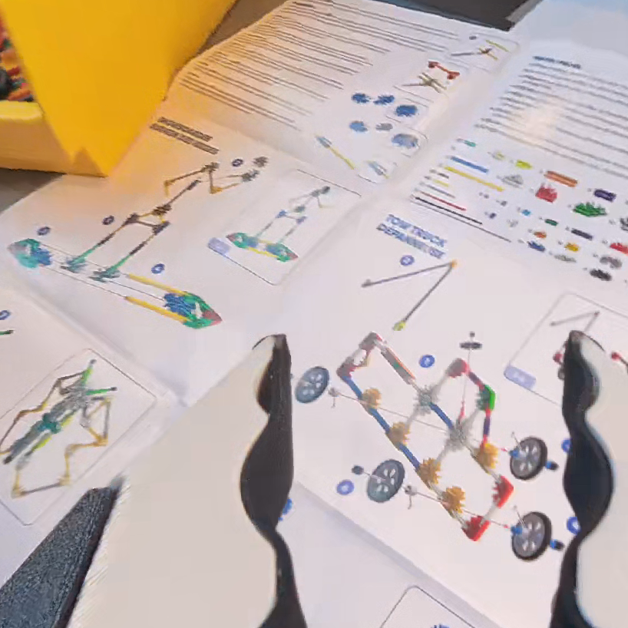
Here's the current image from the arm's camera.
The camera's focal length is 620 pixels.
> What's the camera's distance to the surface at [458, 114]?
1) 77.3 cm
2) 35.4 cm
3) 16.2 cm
2
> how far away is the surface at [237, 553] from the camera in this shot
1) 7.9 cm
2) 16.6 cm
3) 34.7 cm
1
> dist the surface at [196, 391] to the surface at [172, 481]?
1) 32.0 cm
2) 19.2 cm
2
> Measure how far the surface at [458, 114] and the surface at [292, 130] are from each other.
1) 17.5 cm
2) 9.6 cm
2
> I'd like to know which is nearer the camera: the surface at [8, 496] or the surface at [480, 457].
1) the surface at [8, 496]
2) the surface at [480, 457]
2
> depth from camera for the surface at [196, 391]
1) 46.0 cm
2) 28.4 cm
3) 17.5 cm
2
